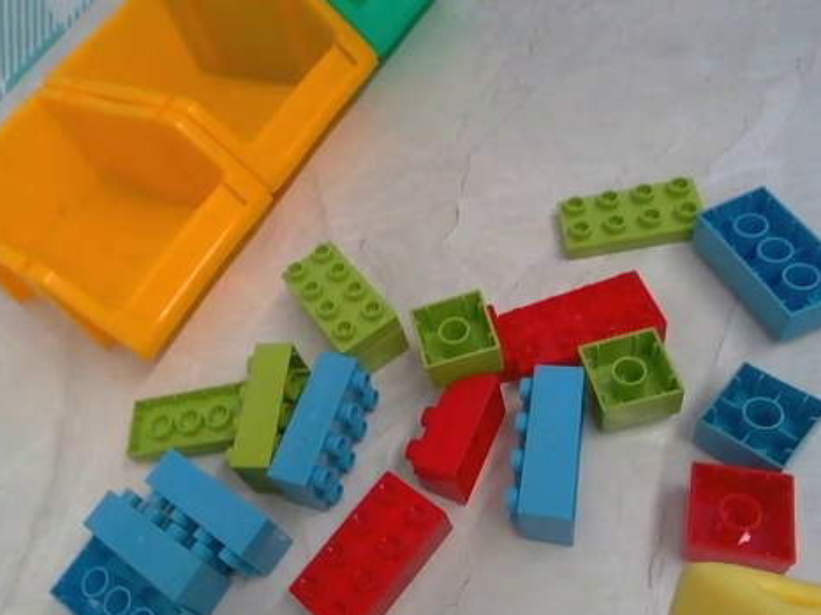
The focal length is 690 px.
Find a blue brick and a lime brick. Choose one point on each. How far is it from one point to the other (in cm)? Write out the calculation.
Blue brick: at (550, 425), depth ~ 26.6 cm
Lime brick: at (656, 214), depth ~ 32.7 cm
Gap in the image plane ~ 11.7 cm
Depth gap = 32.7 - 26.6 = 6.1 cm
Distance = sqrt(gap in the image plane**2 + depth gap**2) = sqrt(11.7**2 + 6.1**2) = 13.2 cm
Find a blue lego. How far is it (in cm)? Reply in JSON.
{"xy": [784, 275], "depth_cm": 28.0}
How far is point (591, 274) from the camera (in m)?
0.33
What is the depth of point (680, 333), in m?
0.30
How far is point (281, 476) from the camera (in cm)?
29.0
